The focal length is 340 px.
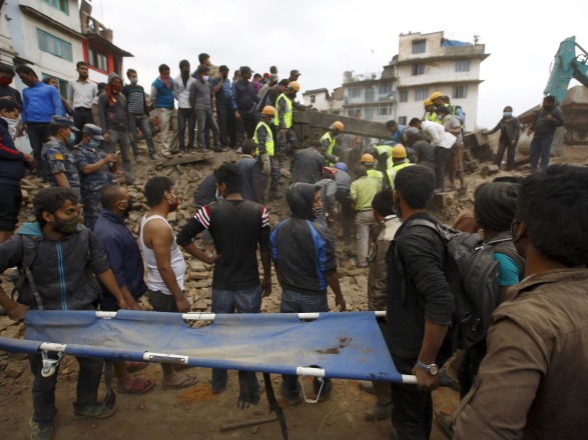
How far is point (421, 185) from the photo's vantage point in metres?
2.17

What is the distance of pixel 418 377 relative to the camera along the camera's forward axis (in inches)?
79.8

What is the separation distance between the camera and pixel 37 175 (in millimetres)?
7269

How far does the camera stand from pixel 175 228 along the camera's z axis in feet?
22.9

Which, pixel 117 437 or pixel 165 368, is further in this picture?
pixel 165 368

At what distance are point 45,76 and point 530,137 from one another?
23078mm

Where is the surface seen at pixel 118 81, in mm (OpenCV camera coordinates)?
(-3511, -2782, 6862)

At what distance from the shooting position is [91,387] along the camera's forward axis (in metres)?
3.09

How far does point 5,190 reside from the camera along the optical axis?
4309mm

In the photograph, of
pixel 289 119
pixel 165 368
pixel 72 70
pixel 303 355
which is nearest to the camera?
pixel 303 355

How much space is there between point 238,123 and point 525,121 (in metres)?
21.1

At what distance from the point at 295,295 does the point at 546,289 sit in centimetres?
231

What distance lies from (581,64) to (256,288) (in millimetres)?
12974

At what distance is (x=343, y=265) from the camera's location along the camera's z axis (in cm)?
705

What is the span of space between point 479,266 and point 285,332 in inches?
60.1

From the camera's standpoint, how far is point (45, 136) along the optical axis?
6.51m

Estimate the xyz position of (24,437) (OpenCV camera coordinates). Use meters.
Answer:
(-2.34, 1.89, 2.99)

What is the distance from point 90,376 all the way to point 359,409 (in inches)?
97.1

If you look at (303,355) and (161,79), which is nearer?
(303,355)

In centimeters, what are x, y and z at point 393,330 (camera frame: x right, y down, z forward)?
(67, 75, 228)

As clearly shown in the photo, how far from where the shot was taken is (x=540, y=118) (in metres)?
8.44

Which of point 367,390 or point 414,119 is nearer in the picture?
point 367,390

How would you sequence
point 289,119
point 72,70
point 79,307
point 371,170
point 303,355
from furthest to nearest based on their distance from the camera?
point 72,70, point 289,119, point 371,170, point 79,307, point 303,355
